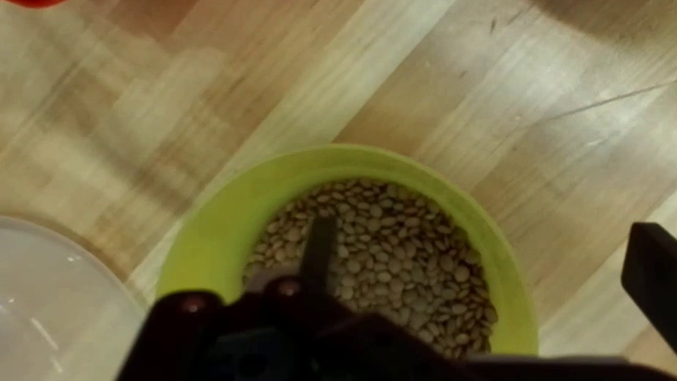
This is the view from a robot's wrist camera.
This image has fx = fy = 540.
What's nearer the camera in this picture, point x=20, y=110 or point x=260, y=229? Should be point x=260, y=229.
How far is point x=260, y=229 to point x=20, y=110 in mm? 120 mm
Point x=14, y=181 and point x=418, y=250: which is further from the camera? The farther one is point x=14, y=181.
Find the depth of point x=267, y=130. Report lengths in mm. Around 216 mm.
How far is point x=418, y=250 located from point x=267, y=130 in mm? About 77 mm, straight-line.
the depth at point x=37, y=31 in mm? That's 238 mm.
